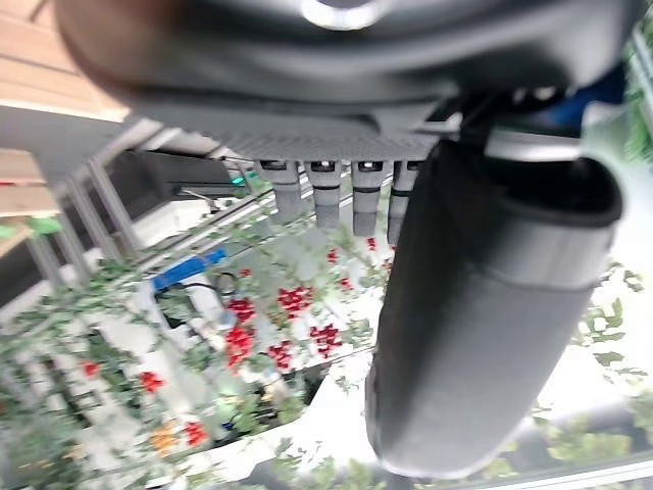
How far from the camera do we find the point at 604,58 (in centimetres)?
4.6

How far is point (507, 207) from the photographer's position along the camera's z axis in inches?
1.96

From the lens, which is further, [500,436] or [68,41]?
[500,436]

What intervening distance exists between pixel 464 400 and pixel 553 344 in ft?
0.077

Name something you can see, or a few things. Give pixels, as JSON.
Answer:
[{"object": "blurred vine rack", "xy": [254, 337]}]

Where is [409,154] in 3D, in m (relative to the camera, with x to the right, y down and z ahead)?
(0.016, -0.025, 0.076)

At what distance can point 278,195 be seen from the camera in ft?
0.467

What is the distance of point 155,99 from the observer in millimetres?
55

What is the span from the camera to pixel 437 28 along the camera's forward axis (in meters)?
0.044

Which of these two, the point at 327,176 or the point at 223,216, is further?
the point at 223,216

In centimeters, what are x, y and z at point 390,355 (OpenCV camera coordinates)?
(1.3, 2.7, 8.4)

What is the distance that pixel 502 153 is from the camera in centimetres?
5.3

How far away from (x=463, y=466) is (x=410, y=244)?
6.5cm

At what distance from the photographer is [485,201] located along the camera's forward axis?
5.2cm

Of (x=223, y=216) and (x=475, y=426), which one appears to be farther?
(x=223, y=216)

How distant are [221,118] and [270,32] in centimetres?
2.1

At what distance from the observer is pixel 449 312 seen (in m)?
0.064

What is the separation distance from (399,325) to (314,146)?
0.049 meters
